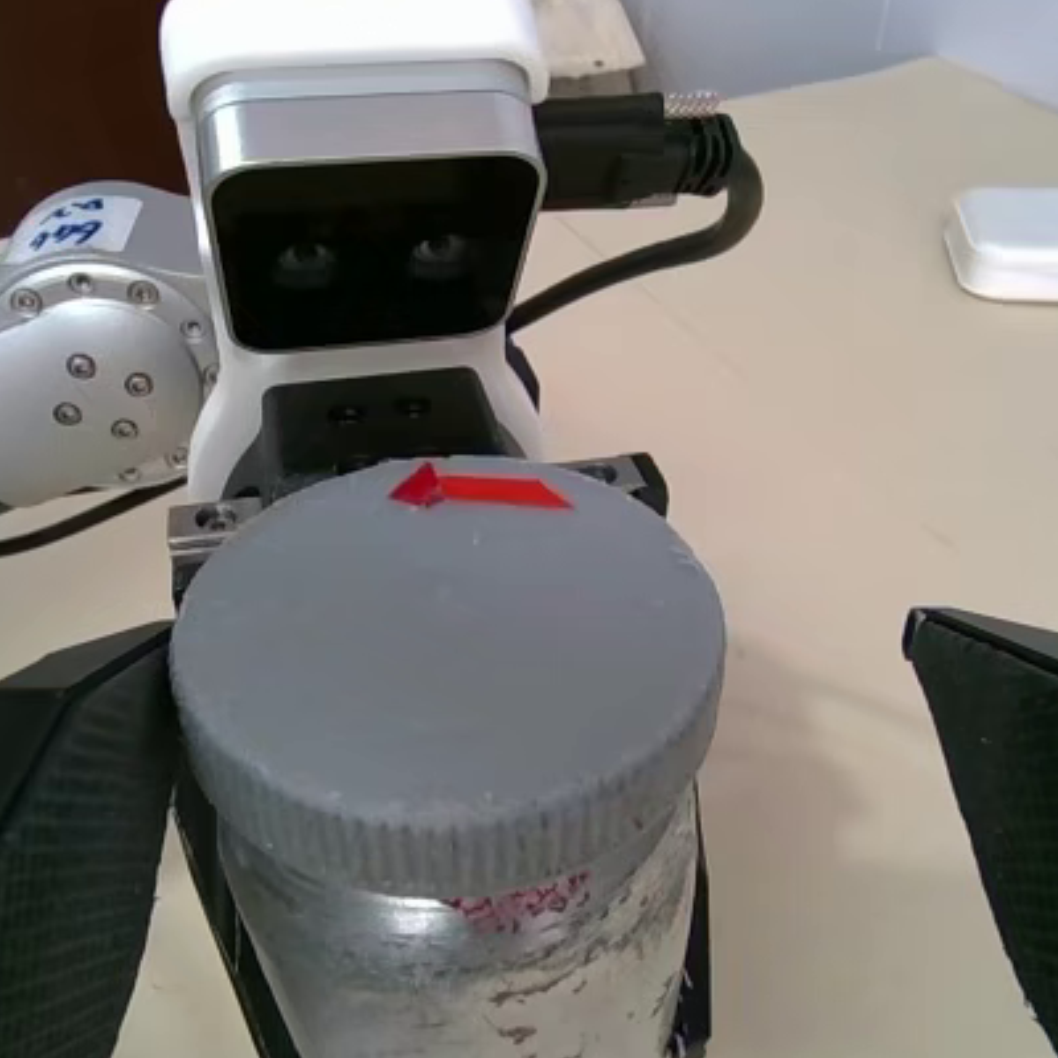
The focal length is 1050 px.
How wide should I open the fingers to get around the grey lid? Report lengths in cm. Roughly is fine.

4 centimetres

